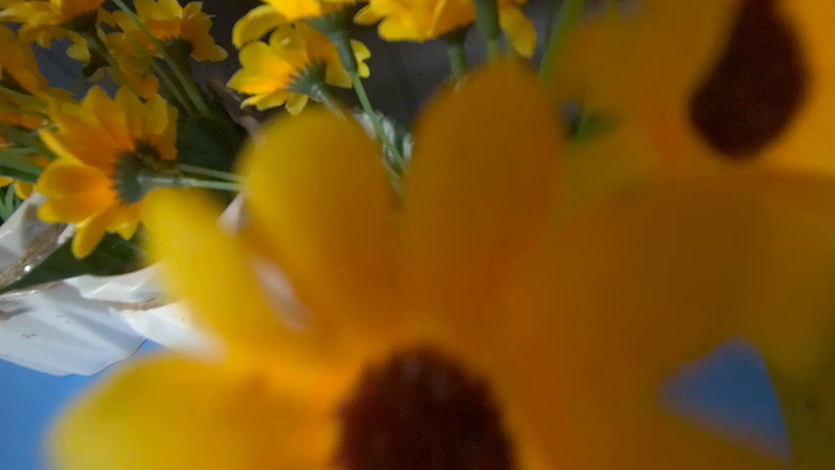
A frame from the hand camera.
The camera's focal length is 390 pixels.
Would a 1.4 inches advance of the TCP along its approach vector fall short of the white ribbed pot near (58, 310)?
yep
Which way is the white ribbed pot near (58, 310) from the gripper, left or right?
left
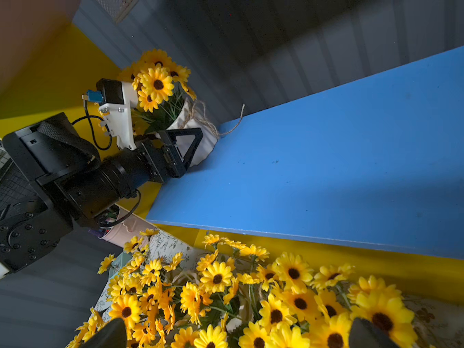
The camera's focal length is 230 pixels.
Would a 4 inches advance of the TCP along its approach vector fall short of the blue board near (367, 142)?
yep
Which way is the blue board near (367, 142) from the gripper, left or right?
right
